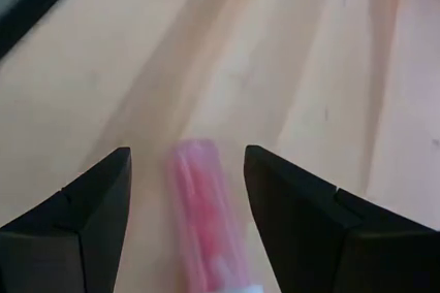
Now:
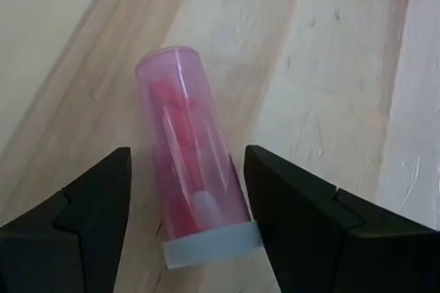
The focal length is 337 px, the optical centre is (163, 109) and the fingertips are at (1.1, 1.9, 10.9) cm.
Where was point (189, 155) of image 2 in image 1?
[209, 226]
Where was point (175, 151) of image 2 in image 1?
[194, 224]
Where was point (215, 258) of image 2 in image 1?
out of view
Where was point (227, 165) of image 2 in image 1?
[238, 239]
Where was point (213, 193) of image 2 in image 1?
[225, 257]
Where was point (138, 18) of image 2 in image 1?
[166, 106]
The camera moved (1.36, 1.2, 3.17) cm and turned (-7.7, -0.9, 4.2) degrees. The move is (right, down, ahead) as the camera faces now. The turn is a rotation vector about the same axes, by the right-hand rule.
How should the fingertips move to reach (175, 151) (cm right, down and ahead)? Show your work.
Same point in image 1: (194, 224)
Lens distortion: small
Corrected for the turn = (194, 224) rotated by (7.7, 0.9, -4.2) degrees = (205, 173)
Shift in x = 205 − 175 = 30 px
Pixels from centre = 205 − 163 = 42 px
Depth = (focal length × move right − pixels from centre × move ahead) / shift = (337 × 1.36 − 42 × 3.17) / 30 = (458.32 − 133.14) / 30 = 325.18 / 30 = 10.8 cm
Right of the camera = (x − centre x) × depth / focal length = (175 − 163) × 10.8 / 337 = 0.4 cm
Down from the camera = (y − centre y) × depth / focal length = (151 − 109) × 10.8 / 337 = 1.3 cm
From the fingertips = (right, down, depth) − fingertips = (0.4, 1.3, 10.8) − (1.1, 1.9, 10.9) = (-0.7, -0.6, -0.1) cm
Would the fingertips close on that exact spot? yes
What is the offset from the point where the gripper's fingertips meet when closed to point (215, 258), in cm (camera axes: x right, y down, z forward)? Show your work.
Same point in image 1: out of view, so can't triangulate
Depth ≈ 9.2 cm
Right of the camera = (x − centre x) × depth / focal length = (215 − 163) × 9.2 / 337 = 1.4 cm
Down from the camera = (y − centre y) × depth / focal length = (258 − 109) × 9.2 / 337 = 4.1 cm
From the fingertips = (right, down, depth) − fingertips = (1.4, 4.1, 9.2) − (1.1, 1.9, 10.9) = (0.3, 2.2, -1.7) cm
Would the fingertips close on that exact spot? maybe
